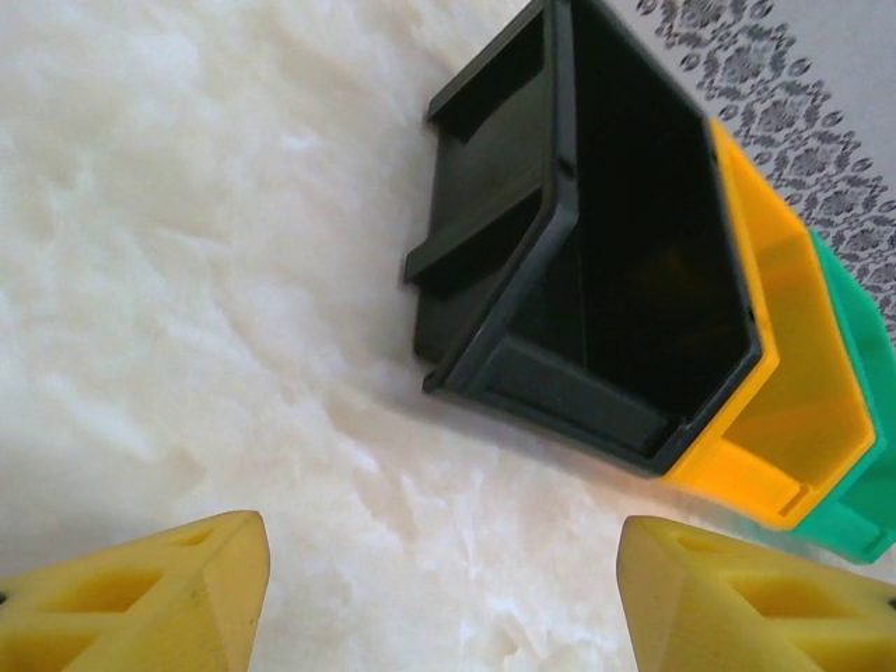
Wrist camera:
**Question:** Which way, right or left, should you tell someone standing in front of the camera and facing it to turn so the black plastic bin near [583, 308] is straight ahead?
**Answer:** left

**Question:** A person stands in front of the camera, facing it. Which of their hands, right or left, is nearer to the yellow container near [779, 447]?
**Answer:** left

